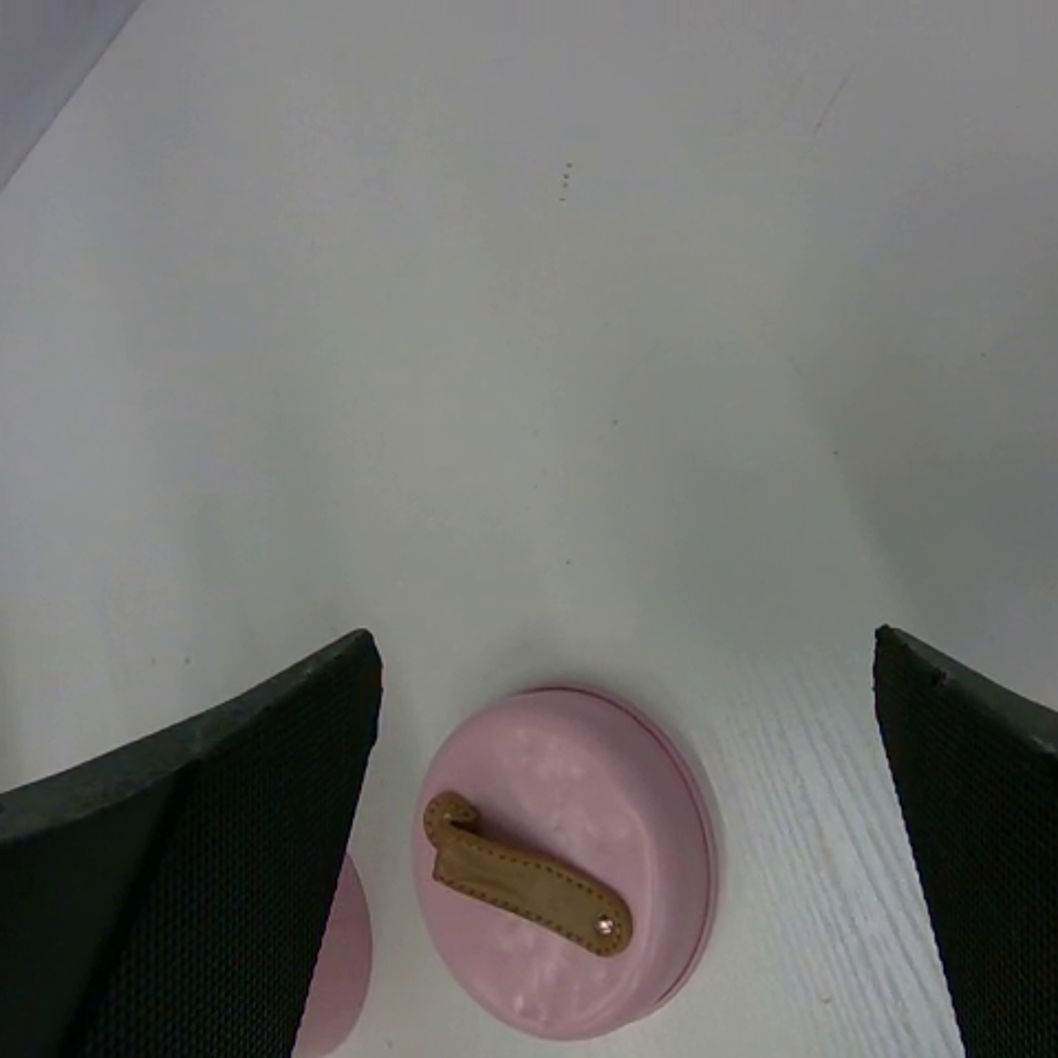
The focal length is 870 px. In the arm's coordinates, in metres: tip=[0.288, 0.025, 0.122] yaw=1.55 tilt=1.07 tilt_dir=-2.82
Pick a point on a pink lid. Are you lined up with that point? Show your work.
Pink lid: at (571, 776)
Where the gripper would land if lowered vertically: (832, 640)
Gap right in the picture ≈ -0.073 m
Gap up in the picture ≈ -0.040 m
Picture right, in the arm's axes = (cos(yaw), sin(yaw)) = (cos(1.55), sin(1.55)) = (0.021, 1.000)
Picture up, in the arm's axes = (-sin(yaw), cos(yaw)) = (-1.000, 0.021)
Move = gap right · picture right + gap up · picture up = -0.073 · (0.021, 1.000) + (-0.040) · (-1.000, 0.021) = (0.038, -0.074) m
Goal = tip + move = (0.288, 0.025) + (0.038, -0.074) = (0.326, -0.049) m
Length of the move = √(0.038² + (-0.074)²) = 0.083 m
Lined up (within 0.02 m)? 0.083 ≥ 0.02, so no
